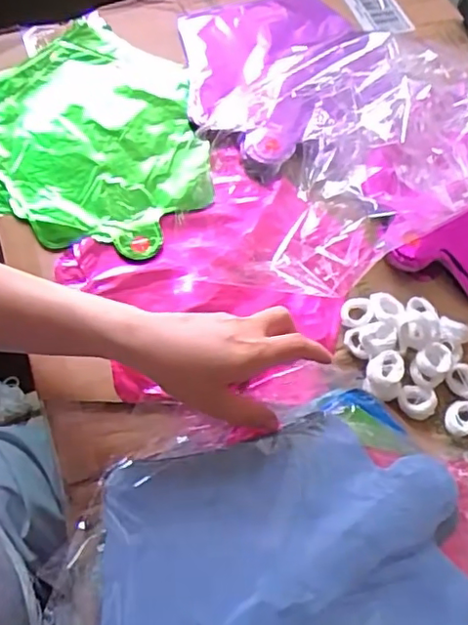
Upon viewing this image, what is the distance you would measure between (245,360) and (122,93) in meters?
0.35

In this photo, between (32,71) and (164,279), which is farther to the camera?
(32,71)

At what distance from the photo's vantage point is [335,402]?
45.3 cm

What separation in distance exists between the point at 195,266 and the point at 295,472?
202mm

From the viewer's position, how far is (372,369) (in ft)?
1.58

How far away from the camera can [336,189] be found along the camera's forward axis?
552mm

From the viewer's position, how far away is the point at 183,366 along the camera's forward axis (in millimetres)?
390

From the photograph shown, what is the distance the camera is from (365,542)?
38.5 centimetres

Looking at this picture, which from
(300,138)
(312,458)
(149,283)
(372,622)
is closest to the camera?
(372,622)

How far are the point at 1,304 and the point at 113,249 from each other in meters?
0.14

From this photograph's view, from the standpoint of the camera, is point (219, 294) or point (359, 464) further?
point (219, 294)

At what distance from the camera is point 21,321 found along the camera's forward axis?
1.279 feet

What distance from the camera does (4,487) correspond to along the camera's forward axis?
22.02 inches

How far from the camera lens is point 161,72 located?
1.991ft

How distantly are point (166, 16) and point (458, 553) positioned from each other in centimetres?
62.8

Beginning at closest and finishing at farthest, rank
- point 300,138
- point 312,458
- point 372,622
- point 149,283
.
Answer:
point 372,622 < point 312,458 < point 149,283 < point 300,138

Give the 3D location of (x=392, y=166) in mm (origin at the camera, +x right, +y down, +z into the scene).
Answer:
(149, -138, 558)

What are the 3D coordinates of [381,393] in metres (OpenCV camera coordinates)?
(0.116, 0.063, 0.475)

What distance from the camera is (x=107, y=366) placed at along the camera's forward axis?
46.5 centimetres

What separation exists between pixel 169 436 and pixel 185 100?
0.34 metres

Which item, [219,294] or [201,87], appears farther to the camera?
[201,87]

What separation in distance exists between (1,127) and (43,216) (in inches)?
4.59

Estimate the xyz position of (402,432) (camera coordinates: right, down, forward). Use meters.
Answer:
(0.123, 0.087, 0.446)
